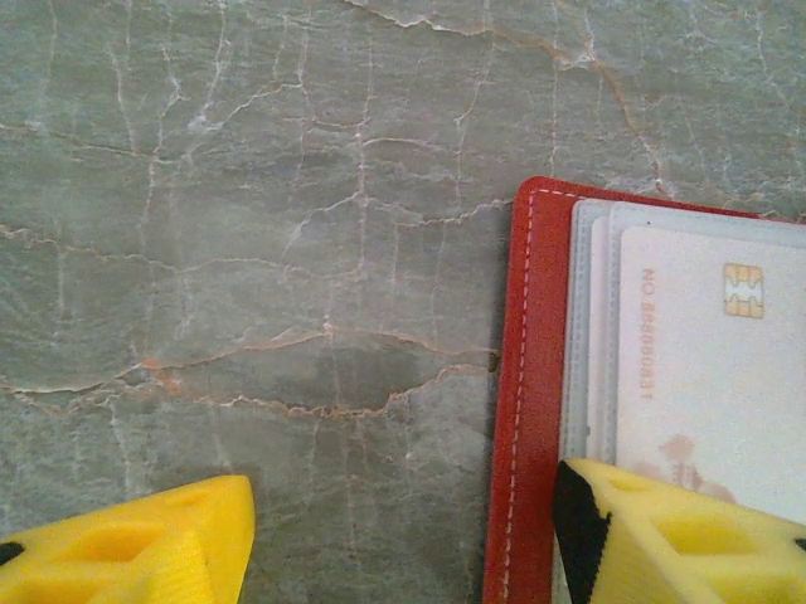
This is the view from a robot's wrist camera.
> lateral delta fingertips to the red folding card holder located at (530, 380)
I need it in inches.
1 right
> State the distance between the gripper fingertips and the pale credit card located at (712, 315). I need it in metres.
0.07
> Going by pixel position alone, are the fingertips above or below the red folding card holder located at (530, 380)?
below
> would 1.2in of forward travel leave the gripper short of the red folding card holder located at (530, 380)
nope
